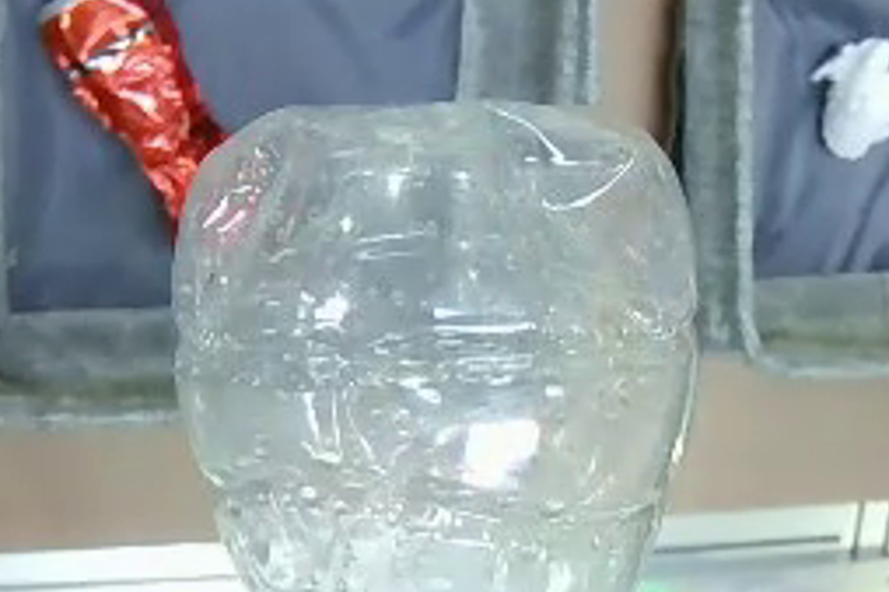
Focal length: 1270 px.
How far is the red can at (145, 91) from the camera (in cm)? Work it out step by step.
Real size ≈ 4.4 cm
Opposite edges: (99, 121), (188, 65)
Apparent size = √((188 − 99)² + (121 − 65)²) = 105 px
Depth = focal length × real size / apparent size = 1270 × 4.4 / 105 = 53.2 cm
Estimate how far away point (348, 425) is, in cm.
10.5
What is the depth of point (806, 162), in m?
0.635
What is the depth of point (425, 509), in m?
0.105
